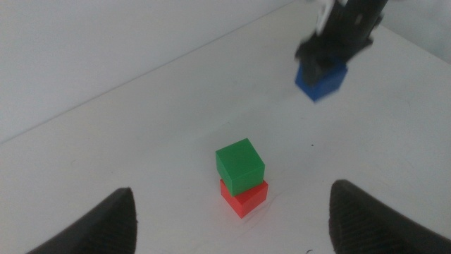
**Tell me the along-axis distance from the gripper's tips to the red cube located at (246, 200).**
About 0.274 m along the axis.

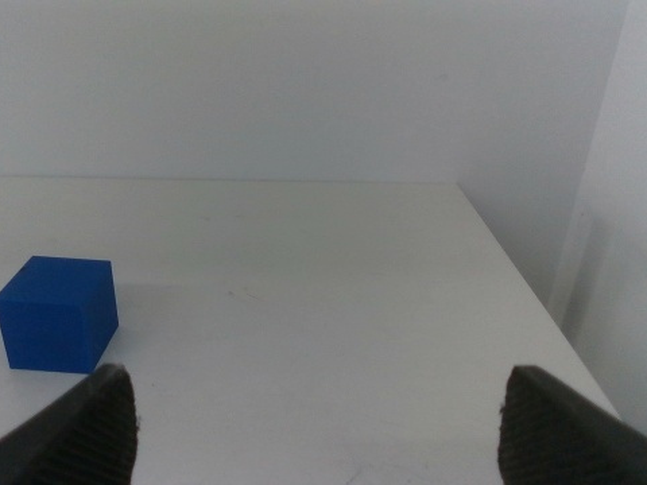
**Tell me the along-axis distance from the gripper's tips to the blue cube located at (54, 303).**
About 0.213 m along the axis.

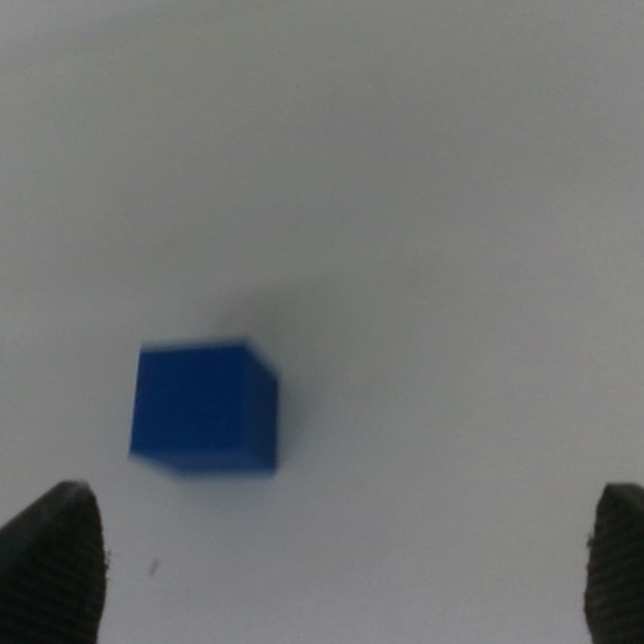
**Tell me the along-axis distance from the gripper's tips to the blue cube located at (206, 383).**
About 0.213 m along the axis.

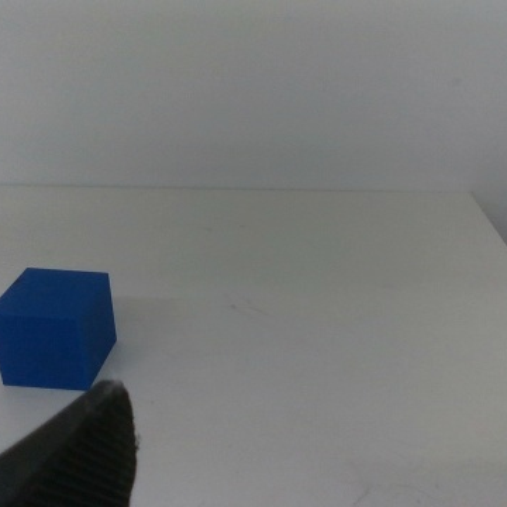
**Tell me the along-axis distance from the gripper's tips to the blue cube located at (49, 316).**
About 0.214 m along the axis.

